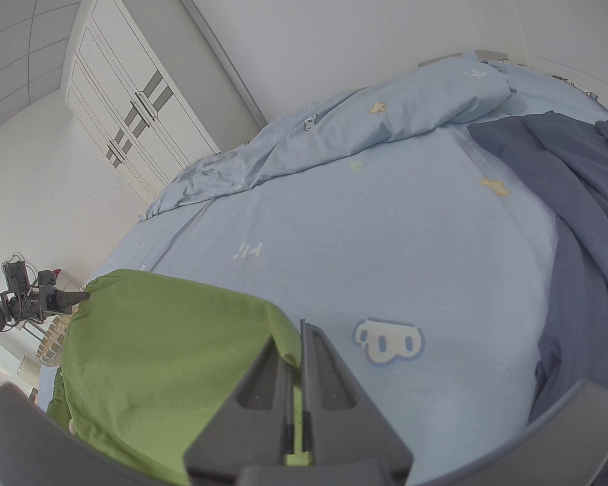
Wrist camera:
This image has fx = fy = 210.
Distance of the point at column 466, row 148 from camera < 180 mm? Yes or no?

No

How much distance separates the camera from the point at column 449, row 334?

126 mm

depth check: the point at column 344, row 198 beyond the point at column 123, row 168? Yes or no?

No

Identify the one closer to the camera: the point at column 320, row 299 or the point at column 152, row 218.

The point at column 320, row 299

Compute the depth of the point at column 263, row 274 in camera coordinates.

258 mm

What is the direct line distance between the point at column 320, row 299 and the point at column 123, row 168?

2429 mm

